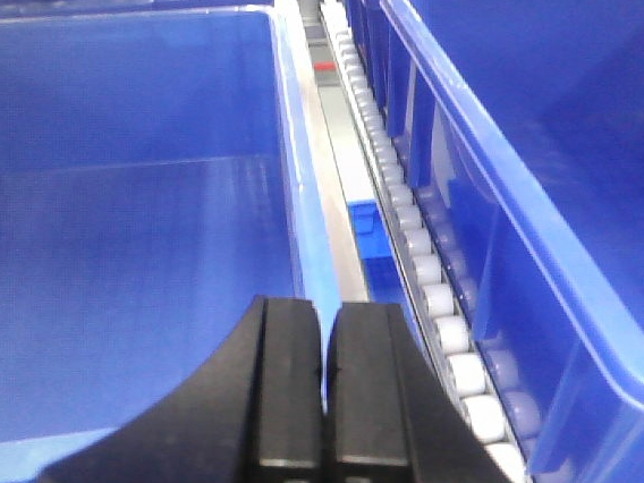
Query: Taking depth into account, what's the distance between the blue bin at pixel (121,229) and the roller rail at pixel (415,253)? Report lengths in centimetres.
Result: About 27.3 cm apart.
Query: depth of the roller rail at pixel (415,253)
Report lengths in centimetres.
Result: 51.9 cm from the camera.
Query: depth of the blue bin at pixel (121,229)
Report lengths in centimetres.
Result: Estimated at 51.7 cm.
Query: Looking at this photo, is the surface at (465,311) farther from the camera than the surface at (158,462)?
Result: Yes.
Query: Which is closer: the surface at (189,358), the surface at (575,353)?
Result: That's the surface at (575,353).
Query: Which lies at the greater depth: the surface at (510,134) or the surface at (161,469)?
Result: The surface at (510,134) is the more distant one.
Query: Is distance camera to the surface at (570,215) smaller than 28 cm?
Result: No.
